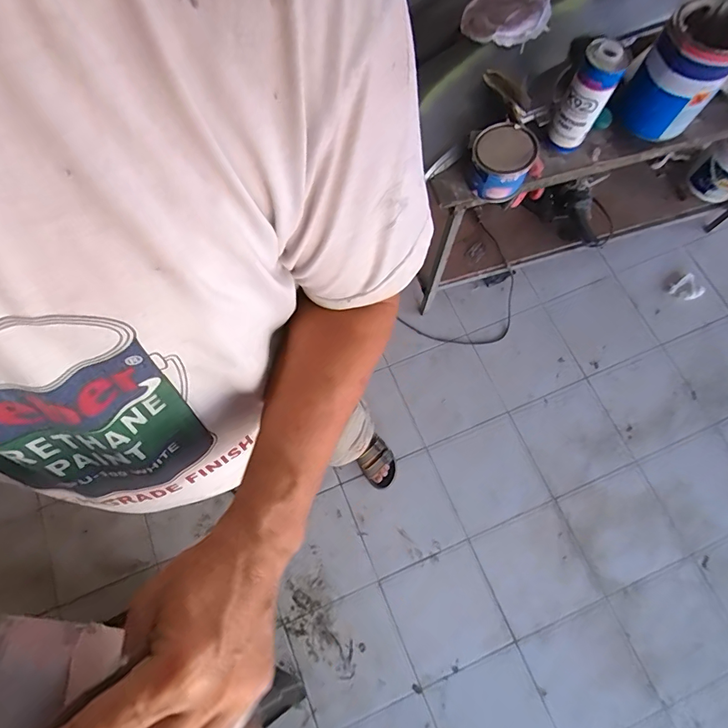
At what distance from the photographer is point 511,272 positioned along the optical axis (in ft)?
4.913

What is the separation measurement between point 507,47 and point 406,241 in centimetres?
89.2

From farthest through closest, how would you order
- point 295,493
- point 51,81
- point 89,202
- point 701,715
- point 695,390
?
point 695,390
point 701,715
point 295,493
point 89,202
point 51,81

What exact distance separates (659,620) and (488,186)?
130.2cm

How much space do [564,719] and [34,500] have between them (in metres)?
1.648

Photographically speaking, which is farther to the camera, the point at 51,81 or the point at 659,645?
the point at 659,645

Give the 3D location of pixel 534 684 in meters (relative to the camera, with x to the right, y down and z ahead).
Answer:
(0.468, 0.884, 1.174)

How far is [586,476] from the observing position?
133.6cm

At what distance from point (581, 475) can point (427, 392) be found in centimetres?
54.2

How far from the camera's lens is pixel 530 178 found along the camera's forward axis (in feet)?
3.106

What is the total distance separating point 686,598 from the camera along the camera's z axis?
124.7 centimetres

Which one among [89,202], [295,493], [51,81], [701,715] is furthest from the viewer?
[701,715]

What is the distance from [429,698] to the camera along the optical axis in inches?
46.22

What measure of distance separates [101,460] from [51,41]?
244 mm

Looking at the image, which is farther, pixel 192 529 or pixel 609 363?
pixel 609 363

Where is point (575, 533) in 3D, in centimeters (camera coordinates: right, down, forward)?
(64.6, 51.7, 130.0)

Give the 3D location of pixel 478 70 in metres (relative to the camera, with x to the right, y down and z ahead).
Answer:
(0.236, -0.604, 0.877)

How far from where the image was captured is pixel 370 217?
26.1 centimetres

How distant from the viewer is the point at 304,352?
340 mm

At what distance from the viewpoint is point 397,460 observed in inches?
52.12

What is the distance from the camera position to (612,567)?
1.274 metres

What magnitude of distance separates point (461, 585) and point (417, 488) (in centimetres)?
29.8

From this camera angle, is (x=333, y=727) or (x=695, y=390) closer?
(x=333, y=727)
